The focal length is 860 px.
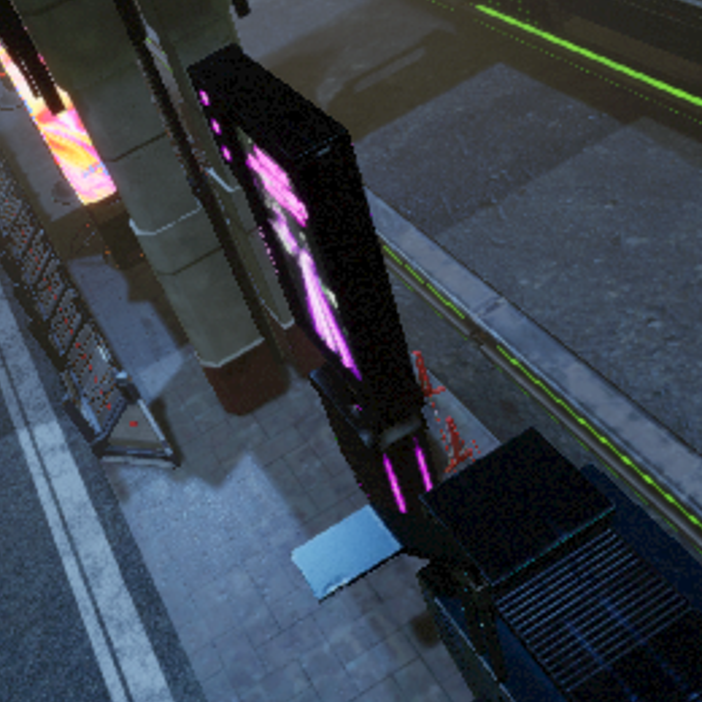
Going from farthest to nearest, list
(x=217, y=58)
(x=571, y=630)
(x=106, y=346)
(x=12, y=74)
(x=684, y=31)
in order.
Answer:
(x=12, y=74), (x=684, y=31), (x=106, y=346), (x=217, y=58), (x=571, y=630)

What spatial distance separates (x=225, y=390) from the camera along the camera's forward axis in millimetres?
12860

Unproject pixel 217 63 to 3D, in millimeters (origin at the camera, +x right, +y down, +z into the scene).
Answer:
(-1277, -2677, 8123)

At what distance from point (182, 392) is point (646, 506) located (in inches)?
285

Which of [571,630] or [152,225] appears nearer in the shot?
[571,630]

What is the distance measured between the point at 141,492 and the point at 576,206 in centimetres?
961

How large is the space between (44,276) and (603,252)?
34.1ft

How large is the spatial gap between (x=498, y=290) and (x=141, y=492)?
7148 millimetres

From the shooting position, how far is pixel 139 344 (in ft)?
49.9

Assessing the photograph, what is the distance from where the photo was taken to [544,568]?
6.62 meters

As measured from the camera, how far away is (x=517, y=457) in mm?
6944

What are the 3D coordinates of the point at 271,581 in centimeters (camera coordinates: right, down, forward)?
(-107, 304, 1117)

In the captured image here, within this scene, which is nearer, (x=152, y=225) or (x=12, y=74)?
(x=152, y=225)

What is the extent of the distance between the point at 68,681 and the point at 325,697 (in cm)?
348

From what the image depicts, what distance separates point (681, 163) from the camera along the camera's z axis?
55.1 ft

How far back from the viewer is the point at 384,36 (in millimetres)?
23297

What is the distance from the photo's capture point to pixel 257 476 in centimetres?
1246

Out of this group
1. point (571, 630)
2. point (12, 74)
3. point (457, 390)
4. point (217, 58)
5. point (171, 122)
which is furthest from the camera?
point (12, 74)

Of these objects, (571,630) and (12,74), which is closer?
(571,630)

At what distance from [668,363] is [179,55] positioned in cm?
852

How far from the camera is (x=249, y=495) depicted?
12.3 meters

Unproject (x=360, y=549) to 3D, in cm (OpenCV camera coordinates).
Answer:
(4, 106, 459)

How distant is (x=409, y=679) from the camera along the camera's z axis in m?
9.86
